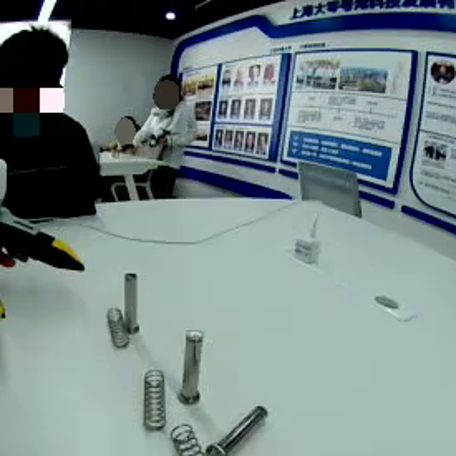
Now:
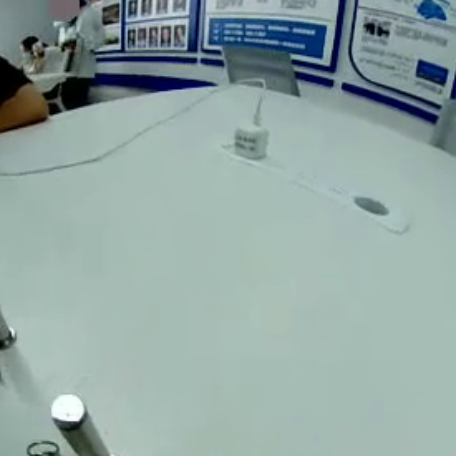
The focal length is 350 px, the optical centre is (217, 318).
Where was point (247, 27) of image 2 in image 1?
[323, 143]
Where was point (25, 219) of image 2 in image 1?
[142, 270]
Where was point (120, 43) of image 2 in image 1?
[208, 142]
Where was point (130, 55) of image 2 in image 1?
[216, 154]
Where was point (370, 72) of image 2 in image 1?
[427, 195]
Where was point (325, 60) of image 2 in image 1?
[389, 182]
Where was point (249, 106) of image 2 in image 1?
[309, 221]
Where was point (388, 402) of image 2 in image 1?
[365, 401]
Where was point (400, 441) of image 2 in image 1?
[368, 421]
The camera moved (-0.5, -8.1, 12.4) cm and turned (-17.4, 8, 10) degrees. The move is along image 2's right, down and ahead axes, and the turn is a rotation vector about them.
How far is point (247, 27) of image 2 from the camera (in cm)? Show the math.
In image 1: (323, 143)
Lens distortion: too large to triangulate
Depth ≈ 182.1 cm
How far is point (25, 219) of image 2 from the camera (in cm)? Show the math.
In image 1: (142, 270)
Lens distortion: too large to triangulate
Depth ≈ 28.5 cm
